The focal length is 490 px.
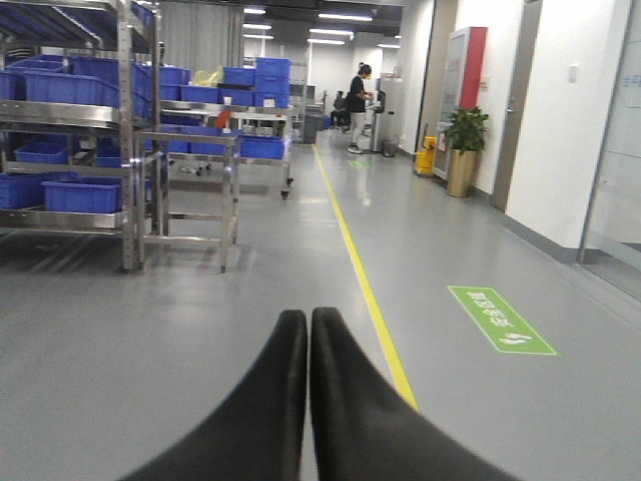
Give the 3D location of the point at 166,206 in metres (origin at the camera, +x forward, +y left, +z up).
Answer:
(3.281, 0.955, 0.083)

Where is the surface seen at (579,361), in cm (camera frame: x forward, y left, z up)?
(211.4, -113.3, -59.9)

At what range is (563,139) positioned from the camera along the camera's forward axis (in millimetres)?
3532

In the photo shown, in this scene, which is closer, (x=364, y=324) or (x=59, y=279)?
(x=364, y=324)

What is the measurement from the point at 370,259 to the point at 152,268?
135.1 cm

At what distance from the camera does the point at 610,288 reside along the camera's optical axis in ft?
10.00

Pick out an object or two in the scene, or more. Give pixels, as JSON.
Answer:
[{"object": "person", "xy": [358, 100]}, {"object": "potted plant", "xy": [463, 151]}]

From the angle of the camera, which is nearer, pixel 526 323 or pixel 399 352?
pixel 399 352

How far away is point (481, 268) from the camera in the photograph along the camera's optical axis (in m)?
3.21

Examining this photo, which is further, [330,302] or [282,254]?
[282,254]

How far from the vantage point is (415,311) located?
8.155 feet

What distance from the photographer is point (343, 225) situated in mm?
3997

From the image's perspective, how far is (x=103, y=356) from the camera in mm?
1887

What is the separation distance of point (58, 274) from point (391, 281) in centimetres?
181.2

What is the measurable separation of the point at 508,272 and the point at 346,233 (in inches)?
46.17

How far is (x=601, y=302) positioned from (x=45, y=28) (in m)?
3.50

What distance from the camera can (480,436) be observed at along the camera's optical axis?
158.8 cm

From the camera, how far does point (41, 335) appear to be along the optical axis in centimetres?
201.3
